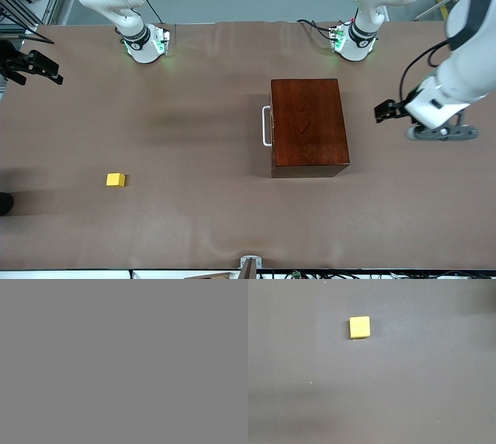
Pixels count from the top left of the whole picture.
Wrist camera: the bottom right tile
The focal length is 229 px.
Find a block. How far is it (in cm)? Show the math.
Position in the image: (359, 326)
Opposite edges: (359, 316), (360, 338)
Size in the image = sqrt((360 - 359)**2 + (338 - 316)**2) = 22 px
Actual size ~ 5.6 cm
Distance = focal length * actual size / size in the image = 229 * 5.6 / 22 = 58.3 cm
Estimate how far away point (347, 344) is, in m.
0.637
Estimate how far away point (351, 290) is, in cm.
61.1
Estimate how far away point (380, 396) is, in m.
0.660
